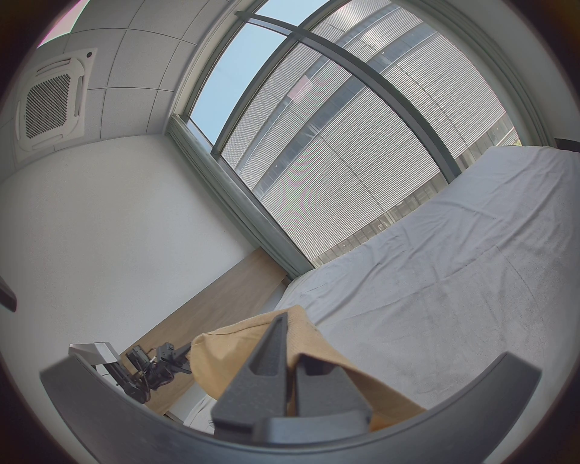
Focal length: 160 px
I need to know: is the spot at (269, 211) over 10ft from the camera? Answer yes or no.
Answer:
no
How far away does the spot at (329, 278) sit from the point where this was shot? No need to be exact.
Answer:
3ft or so.
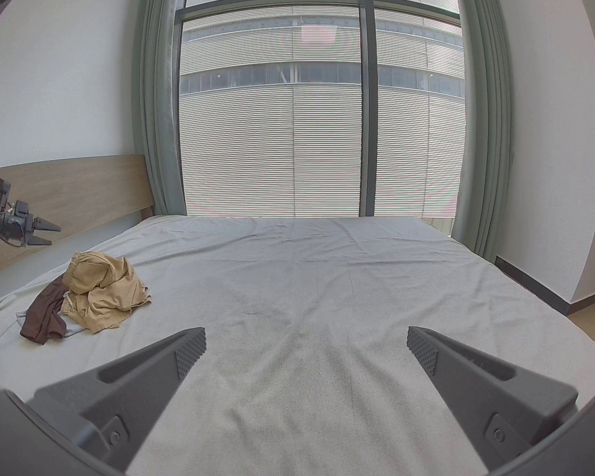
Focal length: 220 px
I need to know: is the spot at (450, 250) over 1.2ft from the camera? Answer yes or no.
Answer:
yes
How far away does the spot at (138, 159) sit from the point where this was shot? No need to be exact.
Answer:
4ft or so.
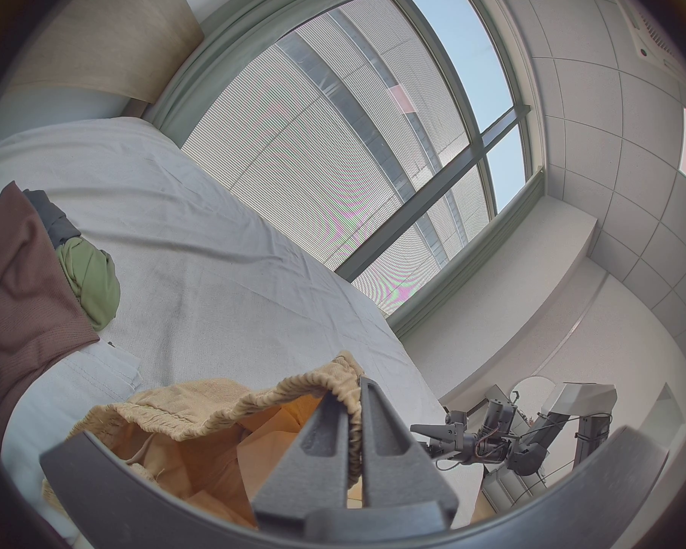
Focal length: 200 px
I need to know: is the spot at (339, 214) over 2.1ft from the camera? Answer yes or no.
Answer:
yes
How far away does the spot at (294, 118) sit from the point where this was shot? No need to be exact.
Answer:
3ft or so.
